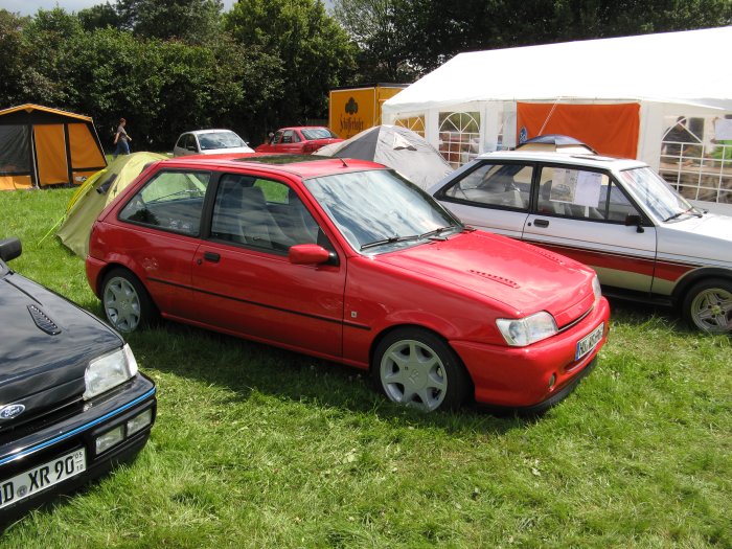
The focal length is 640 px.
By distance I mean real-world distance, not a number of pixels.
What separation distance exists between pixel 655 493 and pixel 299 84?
34.3 m

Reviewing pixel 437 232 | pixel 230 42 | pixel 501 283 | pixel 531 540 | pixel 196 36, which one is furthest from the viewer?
pixel 196 36

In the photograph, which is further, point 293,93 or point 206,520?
point 293,93

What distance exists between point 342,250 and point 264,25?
115 feet

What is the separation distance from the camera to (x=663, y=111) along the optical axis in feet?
34.9

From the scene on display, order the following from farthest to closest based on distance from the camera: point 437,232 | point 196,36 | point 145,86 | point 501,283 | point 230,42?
1. point 196,36
2. point 230,42
3. point 145,86
4. point 437,232
5. point 501,283

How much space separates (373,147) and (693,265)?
6.41 metres

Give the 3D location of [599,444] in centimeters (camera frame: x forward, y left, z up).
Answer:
(372, -135, -98)

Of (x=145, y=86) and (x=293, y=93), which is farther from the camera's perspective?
(x=293, y=93)

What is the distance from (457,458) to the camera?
140 inches

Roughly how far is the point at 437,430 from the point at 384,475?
494mm

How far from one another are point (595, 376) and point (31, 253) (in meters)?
7.30

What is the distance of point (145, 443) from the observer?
347cm

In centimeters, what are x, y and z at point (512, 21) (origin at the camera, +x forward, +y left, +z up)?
(3194, -728, 1254)

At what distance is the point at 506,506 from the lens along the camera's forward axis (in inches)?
123

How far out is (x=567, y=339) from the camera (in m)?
3.85

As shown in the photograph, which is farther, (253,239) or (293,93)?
(293,93)

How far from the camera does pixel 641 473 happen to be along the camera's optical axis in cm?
344

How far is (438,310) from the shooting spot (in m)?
3.78

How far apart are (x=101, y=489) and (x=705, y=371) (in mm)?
4215

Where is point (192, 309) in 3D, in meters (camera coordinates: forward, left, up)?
(4.93, 1.32, -0.26)

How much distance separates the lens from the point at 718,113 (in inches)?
369

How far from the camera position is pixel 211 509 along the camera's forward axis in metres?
3.12
